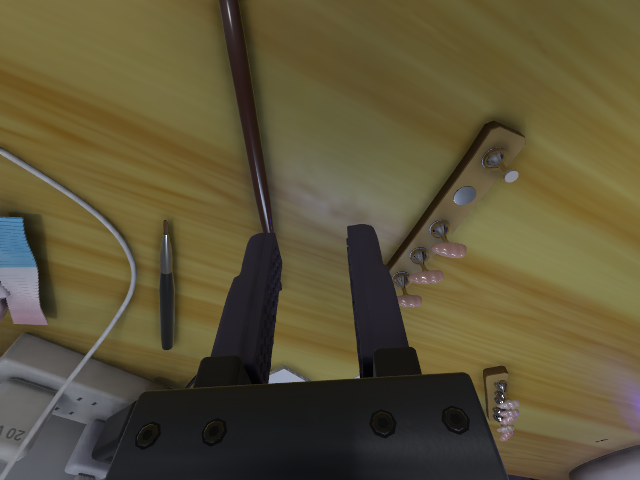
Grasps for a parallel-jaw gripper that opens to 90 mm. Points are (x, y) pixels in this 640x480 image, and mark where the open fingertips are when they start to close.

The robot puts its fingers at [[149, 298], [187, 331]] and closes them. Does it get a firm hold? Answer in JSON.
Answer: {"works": false, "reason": "slips"}

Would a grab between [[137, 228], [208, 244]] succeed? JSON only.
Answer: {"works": false, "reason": "off_balance"}

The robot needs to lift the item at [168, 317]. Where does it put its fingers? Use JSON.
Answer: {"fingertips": [[145, 287], [192, 295]]}

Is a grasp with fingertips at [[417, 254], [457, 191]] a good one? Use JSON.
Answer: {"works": false, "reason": "blocked"}

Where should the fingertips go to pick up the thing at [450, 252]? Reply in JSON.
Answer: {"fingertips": [[409, 221], [462, 231]]}

